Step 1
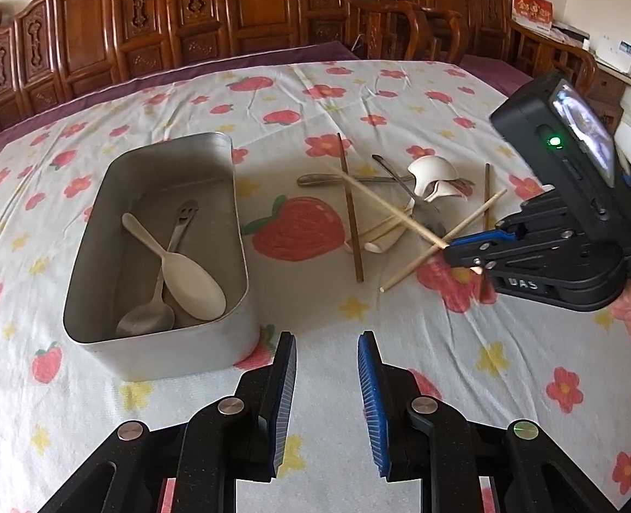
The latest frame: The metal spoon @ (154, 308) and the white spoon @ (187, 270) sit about 1.5 in from each other.
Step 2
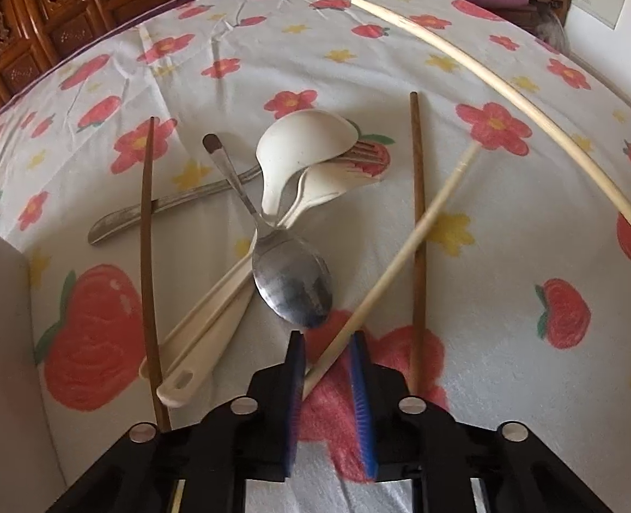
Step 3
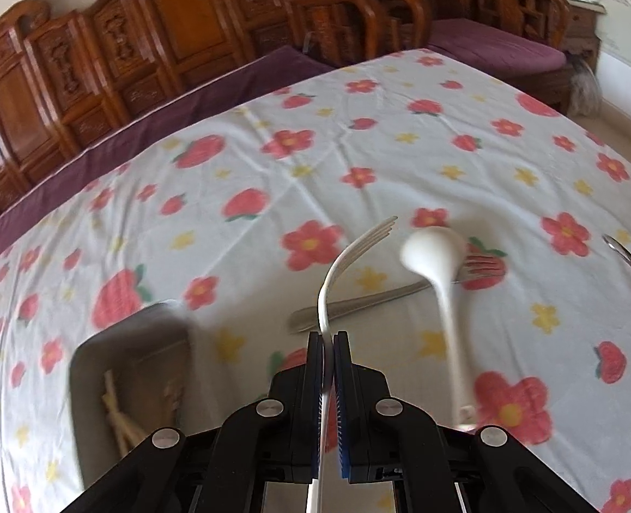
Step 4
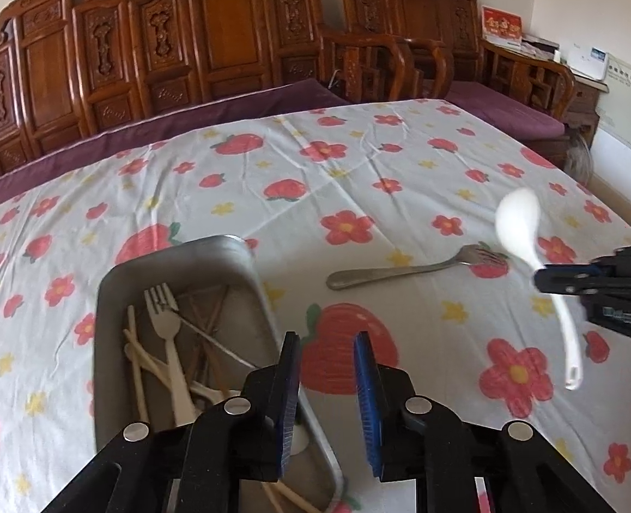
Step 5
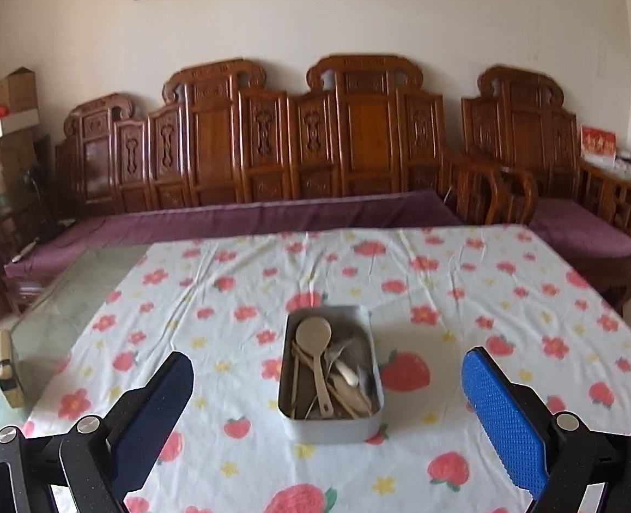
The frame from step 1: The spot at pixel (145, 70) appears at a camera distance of 39.9 in.
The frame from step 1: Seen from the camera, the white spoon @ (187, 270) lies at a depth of 9.0 in.
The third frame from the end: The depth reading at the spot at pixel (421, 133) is 14.9 in.
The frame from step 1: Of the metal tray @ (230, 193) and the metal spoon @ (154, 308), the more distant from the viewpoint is the metal tray.
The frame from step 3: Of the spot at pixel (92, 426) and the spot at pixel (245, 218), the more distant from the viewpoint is the spot at pixel (245, 218).
